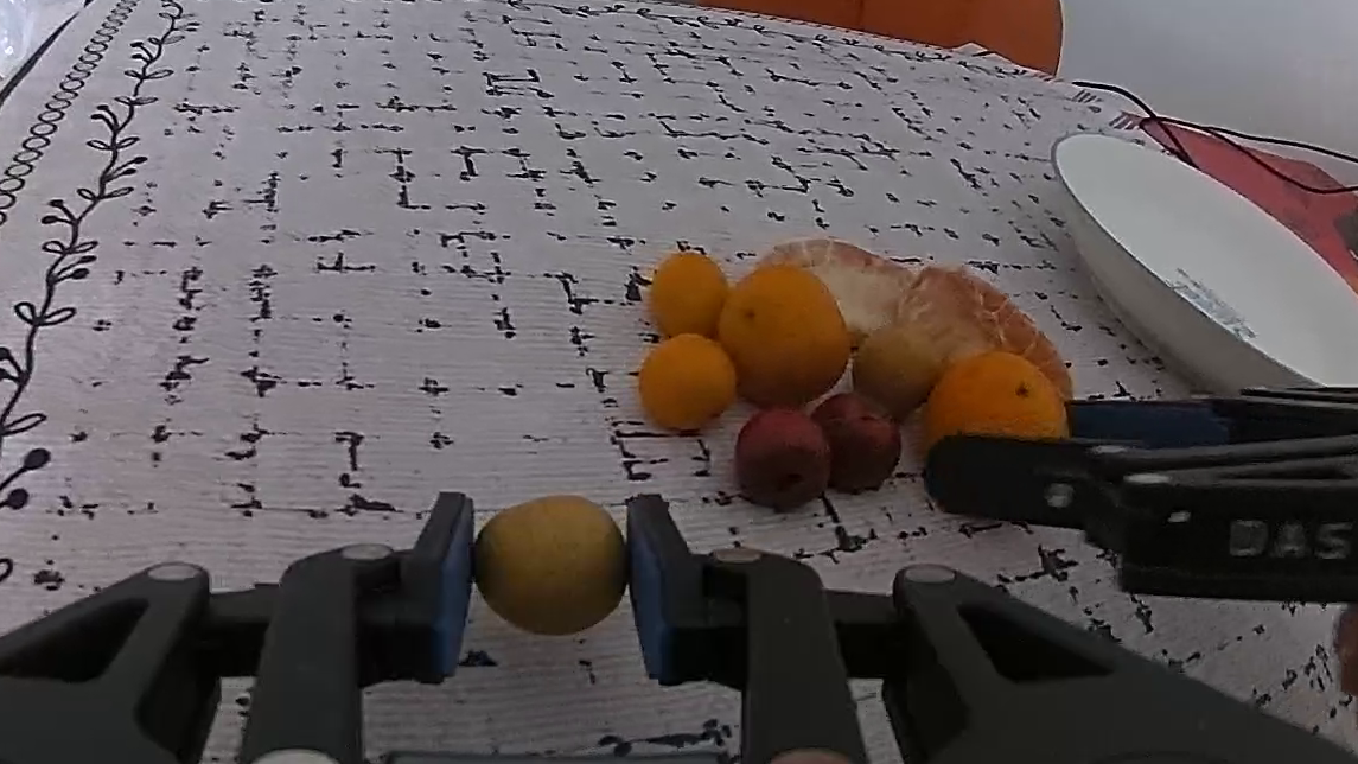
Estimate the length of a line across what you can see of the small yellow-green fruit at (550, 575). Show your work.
Physical size: about 2.2 cm
Edge pixels: (550, 496), (550, 635)
Apparent size = 635 - 496 = 139 px
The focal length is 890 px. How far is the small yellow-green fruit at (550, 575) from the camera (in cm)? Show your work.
Distance = focal length * physical size / apparent size = 890 * 2.2 / 139 = 14.1 cm
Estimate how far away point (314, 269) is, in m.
0.236
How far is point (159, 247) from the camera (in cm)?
23.3
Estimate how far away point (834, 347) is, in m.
0.214
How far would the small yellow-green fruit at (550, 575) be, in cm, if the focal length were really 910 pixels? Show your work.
Distance = focal length * physical size / apparent size = 910 * 2.2 / 139 = 14.4 cm
